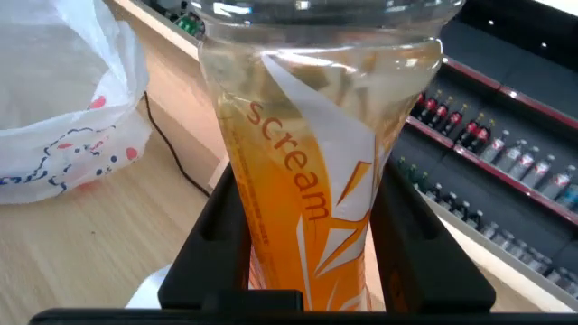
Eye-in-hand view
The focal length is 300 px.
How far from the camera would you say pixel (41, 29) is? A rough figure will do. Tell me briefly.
Roughly 29 cm.

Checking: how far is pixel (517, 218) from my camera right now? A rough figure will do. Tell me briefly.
Pixel (517, 218) sits about 157 cm away.

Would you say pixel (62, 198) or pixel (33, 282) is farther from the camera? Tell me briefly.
Pixel (62, 198).

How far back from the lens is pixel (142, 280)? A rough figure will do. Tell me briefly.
That's 27 cm.

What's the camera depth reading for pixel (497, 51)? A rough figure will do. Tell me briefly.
Somewhere near 184 cm.

